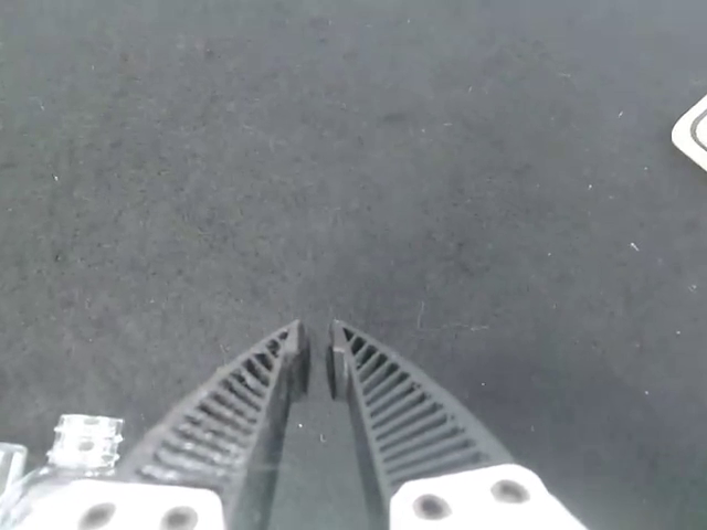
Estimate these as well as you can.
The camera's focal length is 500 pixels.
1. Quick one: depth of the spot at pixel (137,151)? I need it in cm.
21.0 cm
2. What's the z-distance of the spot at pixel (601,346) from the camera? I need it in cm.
17.6 cm
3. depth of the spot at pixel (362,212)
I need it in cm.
19.5 cm
